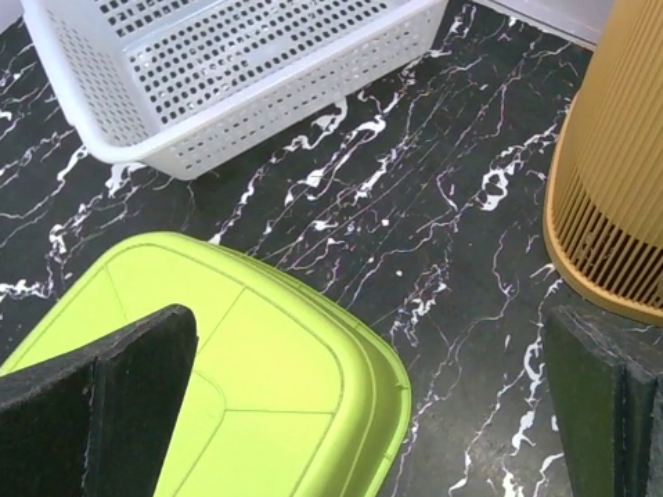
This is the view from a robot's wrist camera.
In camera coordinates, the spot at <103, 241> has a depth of 22 inches.
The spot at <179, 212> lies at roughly 22 inches from the camera.
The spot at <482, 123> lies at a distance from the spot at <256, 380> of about 12 inches.
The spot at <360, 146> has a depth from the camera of 22 inches.
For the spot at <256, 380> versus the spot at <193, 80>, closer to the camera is the spot at <256, 380>.
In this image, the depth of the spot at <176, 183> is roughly 23 inches.
